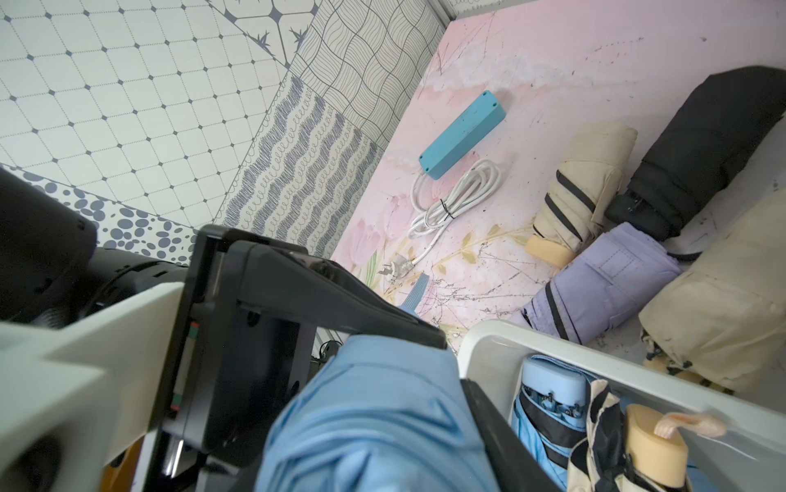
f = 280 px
is a 8 centimeters opening between the fingers wide enough for the teal power strip?
(a) No (b) Yes
b
In camera depth, does carrying the cream fabric near <601, 144> to the teal power strip take it farther from the lens or closer to the lens?
(a) farther (b) closer
a
Relative to the white storage box near <492, 370>, is the teal power strip farther from or closer to the camera?
(a) farther (b) closer
a
Toward which side of the frame must the cream fabric near <601, 144> be moved to get to the teal power strip? Pick left or right.
(a) left (b) right
a
To land on the white storage box near <492, 370>, should the cream fabric near <601, 144> move up or down on screen?
(a) down (b) up
a
As the frame is displayed, does the white storage box near <492, 370> sit down or up from the teal power strip?
(a) down (b) up
a
